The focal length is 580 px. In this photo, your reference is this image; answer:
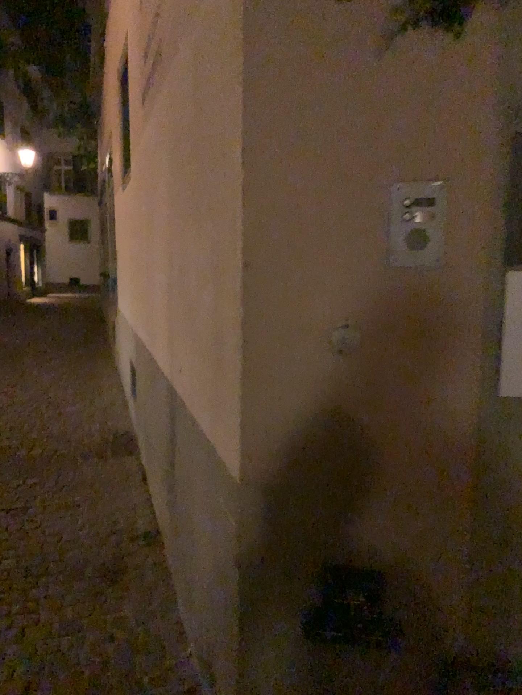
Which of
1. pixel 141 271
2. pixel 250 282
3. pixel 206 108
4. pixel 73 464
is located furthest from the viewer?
pixel 73 464

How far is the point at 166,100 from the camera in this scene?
8.16ft

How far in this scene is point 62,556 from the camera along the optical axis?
285 cm

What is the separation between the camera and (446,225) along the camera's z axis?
126 cm

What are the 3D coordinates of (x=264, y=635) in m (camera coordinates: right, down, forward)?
(0.01, 0.74, 1.46)

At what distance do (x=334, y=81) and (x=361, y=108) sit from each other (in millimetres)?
84

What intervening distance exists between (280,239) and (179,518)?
1.42 metres

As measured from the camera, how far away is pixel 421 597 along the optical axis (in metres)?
1.38

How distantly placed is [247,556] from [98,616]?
127cm

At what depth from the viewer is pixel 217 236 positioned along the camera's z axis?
154 centimetres

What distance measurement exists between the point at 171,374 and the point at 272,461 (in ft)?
4.16

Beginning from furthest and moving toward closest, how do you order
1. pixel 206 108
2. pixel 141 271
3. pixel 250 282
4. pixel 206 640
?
1. pixel 141 271
2. pixel 206 640
3. pixel 206 108
4. pixel 250 282

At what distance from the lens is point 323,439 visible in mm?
1369

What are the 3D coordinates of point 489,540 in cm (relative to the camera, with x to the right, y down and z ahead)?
(52, 45, 132)

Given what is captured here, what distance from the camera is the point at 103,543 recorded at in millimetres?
2975

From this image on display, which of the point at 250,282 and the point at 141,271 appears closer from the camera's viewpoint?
the point at 250,282

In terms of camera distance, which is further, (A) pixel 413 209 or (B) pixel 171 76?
(B) pixel 171 76

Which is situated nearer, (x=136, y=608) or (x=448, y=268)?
(x=448, y=268)

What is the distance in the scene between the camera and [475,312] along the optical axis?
127cm

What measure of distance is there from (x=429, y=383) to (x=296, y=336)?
32 cm

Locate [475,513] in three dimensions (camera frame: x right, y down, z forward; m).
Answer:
(0.49, 0.39, 1.32)

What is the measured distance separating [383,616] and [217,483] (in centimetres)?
54

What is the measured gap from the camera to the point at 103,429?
487cm
